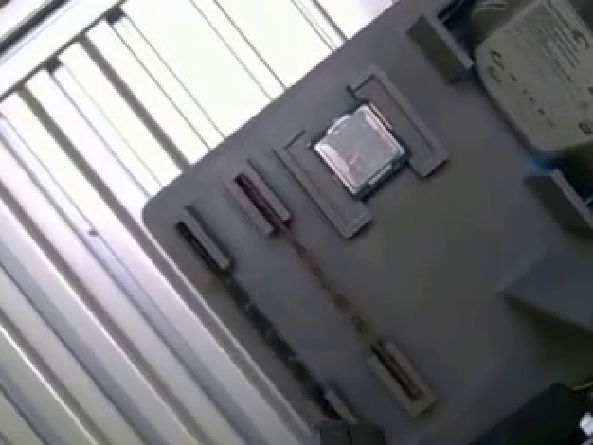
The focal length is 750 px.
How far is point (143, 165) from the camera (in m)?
0.374
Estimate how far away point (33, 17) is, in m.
0.370
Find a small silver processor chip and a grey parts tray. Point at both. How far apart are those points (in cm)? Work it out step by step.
Small silver processor chip: at (360, 150), depth ≈ 35.6 cm
Grey parts tray: at (364, 220), depth ≈ 35.9 cm
Difference across the image ≈ 3.3 cm
Depth difference = 35.9 - 35.6 = 0.3 cm
Distance = √(difference across the image² + depth difference²) = √(3.3² + 0.3²) = 3.3 cm
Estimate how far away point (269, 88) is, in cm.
37.2
